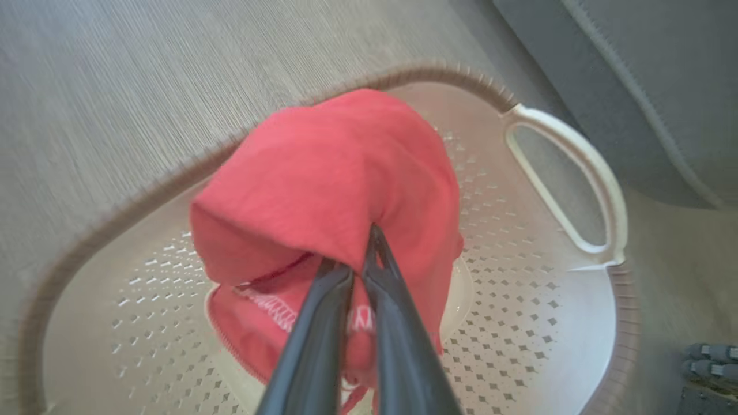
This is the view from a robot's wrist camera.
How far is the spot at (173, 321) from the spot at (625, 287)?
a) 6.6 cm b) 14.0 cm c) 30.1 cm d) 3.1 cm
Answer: c
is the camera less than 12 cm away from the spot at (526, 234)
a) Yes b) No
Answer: b
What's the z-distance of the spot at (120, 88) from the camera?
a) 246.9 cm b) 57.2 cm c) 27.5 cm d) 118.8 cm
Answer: c
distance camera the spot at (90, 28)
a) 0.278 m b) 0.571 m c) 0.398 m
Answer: a
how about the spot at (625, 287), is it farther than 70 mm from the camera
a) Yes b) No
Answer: a
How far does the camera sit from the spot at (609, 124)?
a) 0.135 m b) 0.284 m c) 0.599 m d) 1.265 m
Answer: b
